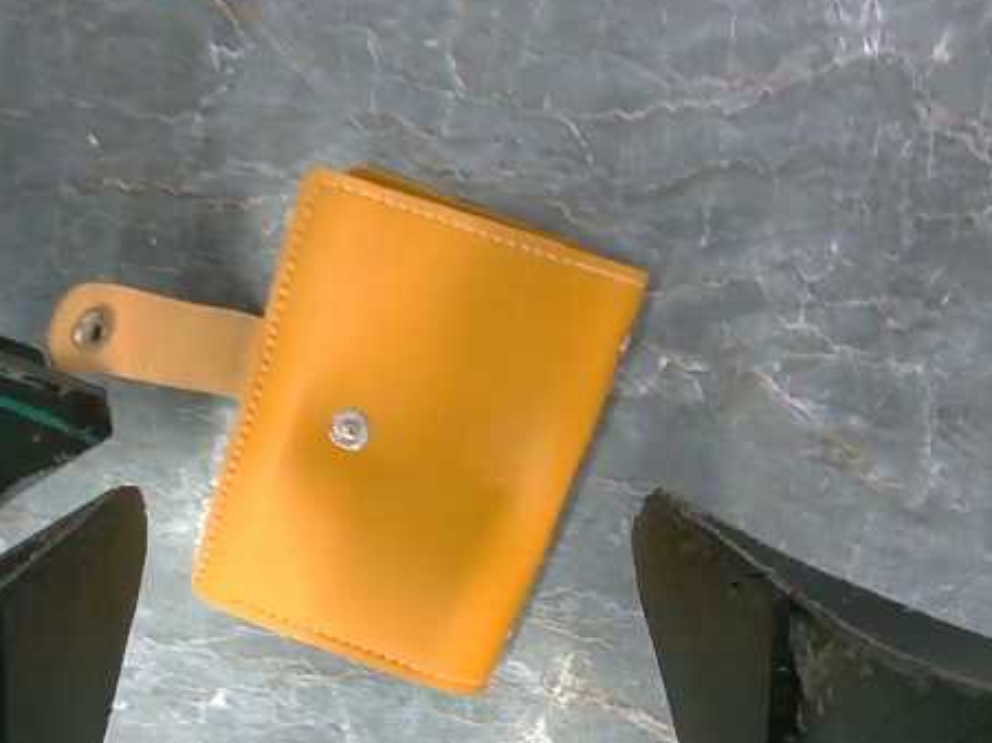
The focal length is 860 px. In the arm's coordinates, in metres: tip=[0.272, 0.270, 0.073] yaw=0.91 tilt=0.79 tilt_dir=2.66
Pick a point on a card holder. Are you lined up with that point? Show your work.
Card holder: at (419, 379)
Spot straight below the gripper: (423, 468)
Gap right in the picture ≈ 0.000 m
Gap up in the picture ≈ 0.020 m
Picture right, in the arm's axes = (cos(yaw), sin(yaw)) = (cos(0.91), sin(0.91)) = (0.614, 0.790)
Picture up, in the arm's axes = (-sin(yaw), cos(yaw)) = (-0.790, 0.614)
Move = gap right * picture right + gap up * picture up = 0.000 * (0.614, 0.790) + 0.020 * (-0.790, 0.614) = (-0.016, 0.012) m
Goal = tip + move = (0.272, 0.270) + (-0.016, 0.012) = (0.256, 0.282) m
Distance to move = sqrt((-0.016)^2 + 0.012^2) = 0.02000 m
Lined up (within 0.02 m)? 0.02000 >= 0.02, so no
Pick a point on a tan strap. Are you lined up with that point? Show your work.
Tan strap: at (122, 330)
Spot straight below the gripper: (423, 468)
Gap right in the picture ≈ -0.068 m
Gap up in the picture ≈ 0.032 m
Picture right, in the arm's axes = (cos(yaw), sin(yaw)) = (cos(0.91), sin(0.91)) = (0.614, 0.790)
Picture up, in the arm's axes = (-sin(yaw), cos(yaw)) = (-0.790, 0.614)
Move = gap right * picture right + gap up * picture up = -0.068 * (0.614, 0.790) + 0.032 * (-0.790, 0.614) = (-0.067, -0.034) m
Goal = tip + move = (0.272, 0.270) + (-0.067, -0.034) = (0.205, 0.236) m
Distance to move = sqrt((-0.067)^2 + (-0.034)^2) = 0.075 m
Lined up (within 0.02 m)? 0.075 >= 0.02, so no
